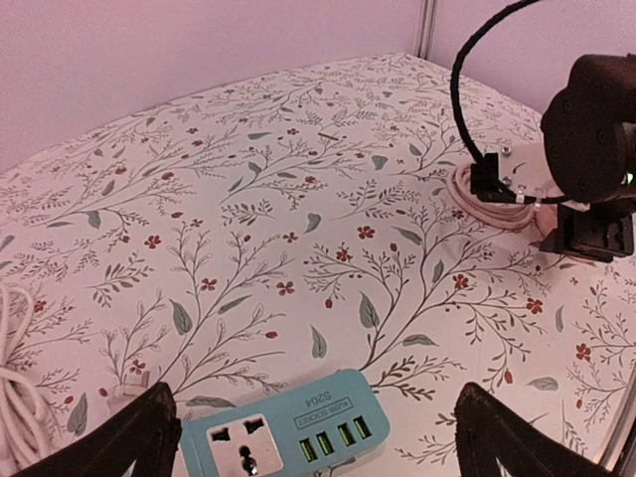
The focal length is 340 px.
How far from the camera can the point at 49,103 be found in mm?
387

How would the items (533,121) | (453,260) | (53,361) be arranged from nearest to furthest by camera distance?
(53,361) → (453,260) → (533,121)

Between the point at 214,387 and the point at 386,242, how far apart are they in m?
0.19

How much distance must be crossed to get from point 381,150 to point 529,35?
1.712 ft

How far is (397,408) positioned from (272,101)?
0.46 m

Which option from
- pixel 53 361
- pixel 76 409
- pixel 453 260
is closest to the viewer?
pixel 76 409

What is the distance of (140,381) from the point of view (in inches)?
7.86

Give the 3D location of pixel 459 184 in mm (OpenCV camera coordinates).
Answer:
(161, -55, 354)

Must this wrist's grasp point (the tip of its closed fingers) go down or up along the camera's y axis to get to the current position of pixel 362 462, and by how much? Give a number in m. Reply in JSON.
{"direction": "down", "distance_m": 0.084}

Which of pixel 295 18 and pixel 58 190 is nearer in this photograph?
pixel 58 190

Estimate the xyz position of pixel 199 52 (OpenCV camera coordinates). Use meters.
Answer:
(-0.197, -0.308, 0.499)

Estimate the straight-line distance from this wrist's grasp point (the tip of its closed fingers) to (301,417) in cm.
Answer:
8.6

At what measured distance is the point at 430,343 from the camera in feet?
0.75

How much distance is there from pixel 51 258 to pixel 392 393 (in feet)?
1.09

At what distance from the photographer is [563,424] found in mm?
173

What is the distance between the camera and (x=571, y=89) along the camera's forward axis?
0.12 metres

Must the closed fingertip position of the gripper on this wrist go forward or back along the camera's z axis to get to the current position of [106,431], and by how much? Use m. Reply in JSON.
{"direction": "back", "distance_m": 0.031}

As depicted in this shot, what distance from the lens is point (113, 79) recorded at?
1.433 feet

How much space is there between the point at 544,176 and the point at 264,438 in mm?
250

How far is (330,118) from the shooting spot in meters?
0.47

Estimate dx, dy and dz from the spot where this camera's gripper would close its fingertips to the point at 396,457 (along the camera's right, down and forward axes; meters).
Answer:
(0.049, 0.084, 0.079)

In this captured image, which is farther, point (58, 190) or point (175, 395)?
point (58, 190)

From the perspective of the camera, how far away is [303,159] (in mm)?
389

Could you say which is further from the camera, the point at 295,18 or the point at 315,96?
the point at 295,18

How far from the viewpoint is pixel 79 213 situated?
317mm

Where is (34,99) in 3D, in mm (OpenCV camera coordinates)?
(-429, -204, 367)

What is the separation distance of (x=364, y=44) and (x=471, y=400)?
77.9 cm
